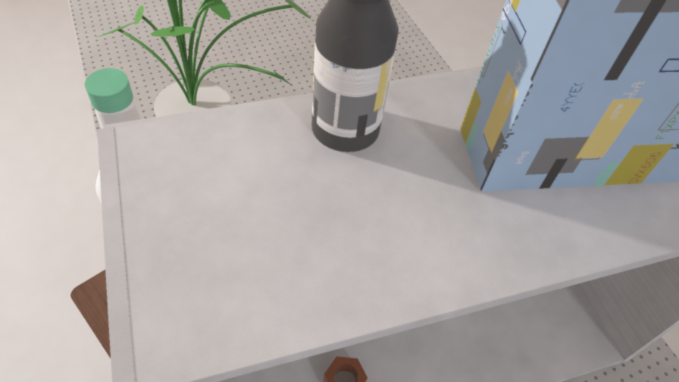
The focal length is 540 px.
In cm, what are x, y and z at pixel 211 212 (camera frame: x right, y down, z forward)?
(-8.0, 1.3, 33.7)

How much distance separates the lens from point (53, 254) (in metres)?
1.423

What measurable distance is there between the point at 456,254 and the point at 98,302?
44.9 centimetres

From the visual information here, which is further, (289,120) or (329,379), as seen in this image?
(329,379)

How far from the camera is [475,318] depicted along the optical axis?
62.0 centimetres

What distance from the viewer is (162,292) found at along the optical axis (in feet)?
0.994

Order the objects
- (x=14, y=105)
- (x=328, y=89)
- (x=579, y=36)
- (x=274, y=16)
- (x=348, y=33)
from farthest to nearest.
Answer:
(x=14, y=105) → (x=274, y=16) → (x=328, y=89) → (x=348, y=33) → (x=579, y=36)

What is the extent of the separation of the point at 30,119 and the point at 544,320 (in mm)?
1651

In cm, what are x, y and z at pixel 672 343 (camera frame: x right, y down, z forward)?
(85.4, 39.1, 139.7)

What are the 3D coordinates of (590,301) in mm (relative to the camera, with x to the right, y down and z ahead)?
(295, 129, 639)

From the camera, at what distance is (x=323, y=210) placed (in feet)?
1.131

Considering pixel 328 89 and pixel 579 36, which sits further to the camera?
pixel 328 89

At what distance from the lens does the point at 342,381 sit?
56.6 cm

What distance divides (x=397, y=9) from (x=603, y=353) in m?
0.668

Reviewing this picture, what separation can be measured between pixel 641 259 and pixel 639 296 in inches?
10.31

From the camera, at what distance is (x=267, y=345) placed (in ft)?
0.949

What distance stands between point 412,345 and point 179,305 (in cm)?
35.6

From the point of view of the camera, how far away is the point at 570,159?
0.345 metres

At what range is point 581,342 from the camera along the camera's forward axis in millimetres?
612

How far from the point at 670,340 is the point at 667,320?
105.1cm

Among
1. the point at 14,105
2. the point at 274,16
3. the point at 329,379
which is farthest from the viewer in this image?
the point at 14,105

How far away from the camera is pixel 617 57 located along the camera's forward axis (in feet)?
0.916
